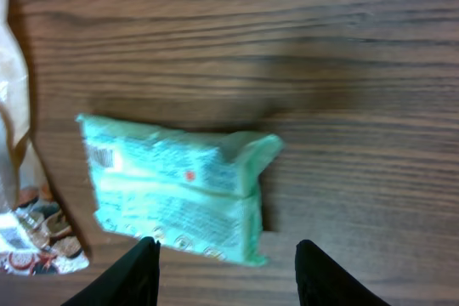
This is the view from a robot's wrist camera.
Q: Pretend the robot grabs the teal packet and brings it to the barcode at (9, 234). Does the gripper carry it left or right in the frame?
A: Left
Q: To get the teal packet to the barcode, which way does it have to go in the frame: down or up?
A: Down
